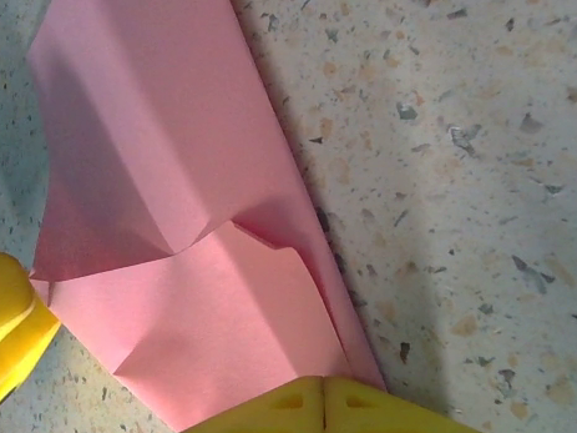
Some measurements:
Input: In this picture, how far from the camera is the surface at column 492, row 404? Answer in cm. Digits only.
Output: 7.5
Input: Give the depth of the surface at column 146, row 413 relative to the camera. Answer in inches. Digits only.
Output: 5.3
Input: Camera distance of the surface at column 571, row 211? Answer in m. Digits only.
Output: 0.068
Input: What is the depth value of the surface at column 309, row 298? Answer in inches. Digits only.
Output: 3.8
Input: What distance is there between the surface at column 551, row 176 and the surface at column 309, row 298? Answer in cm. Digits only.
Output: 4.9
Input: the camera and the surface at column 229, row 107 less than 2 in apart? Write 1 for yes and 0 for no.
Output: 0
